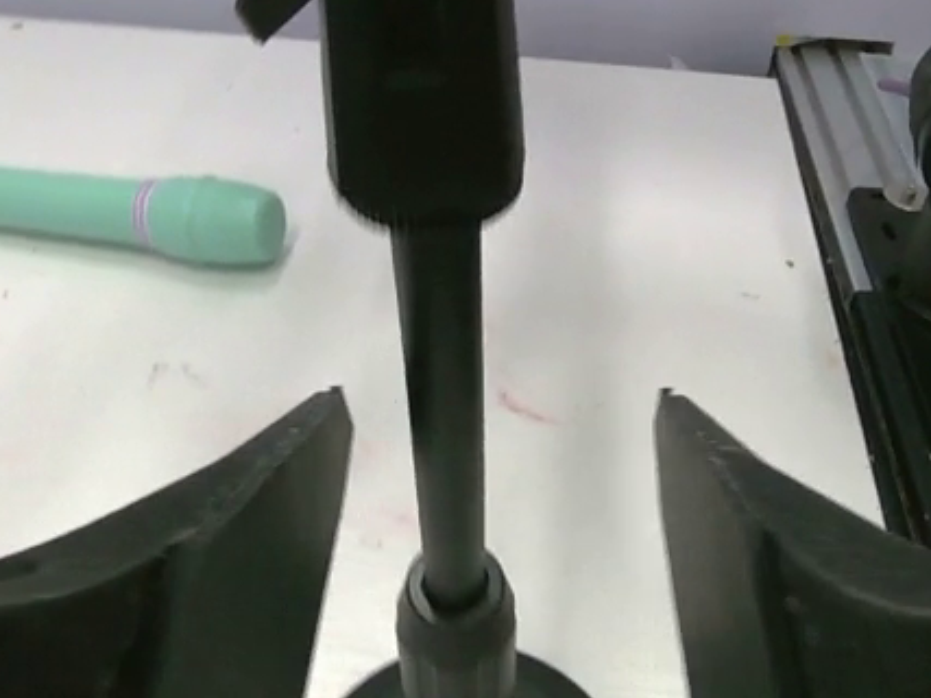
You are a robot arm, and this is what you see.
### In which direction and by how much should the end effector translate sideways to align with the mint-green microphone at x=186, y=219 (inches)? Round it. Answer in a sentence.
For the fingers to line up with the mint-green microphone at x=186, y=219, the hand should shift 7 in left.

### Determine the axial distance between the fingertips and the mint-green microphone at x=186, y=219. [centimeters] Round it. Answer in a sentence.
Counting only the direction the gripper points, the mint-green microphone at x=186, y=219 is ahead of the jaw tips by 23 cm.

